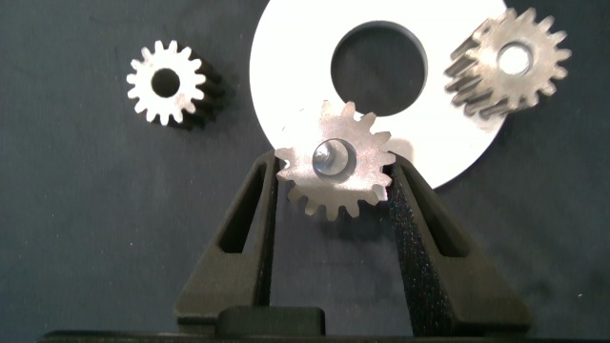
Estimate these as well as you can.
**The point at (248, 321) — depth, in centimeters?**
~6.0 cm.

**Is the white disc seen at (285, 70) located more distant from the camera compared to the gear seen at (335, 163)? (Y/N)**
Y.

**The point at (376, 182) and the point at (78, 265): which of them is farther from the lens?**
The point at (78, 265).

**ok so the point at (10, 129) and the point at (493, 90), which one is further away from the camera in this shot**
The point at (10, 129).

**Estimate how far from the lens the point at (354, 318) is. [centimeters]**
~17.8 cm.

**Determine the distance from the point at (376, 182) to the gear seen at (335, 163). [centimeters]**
~1.6 cm.

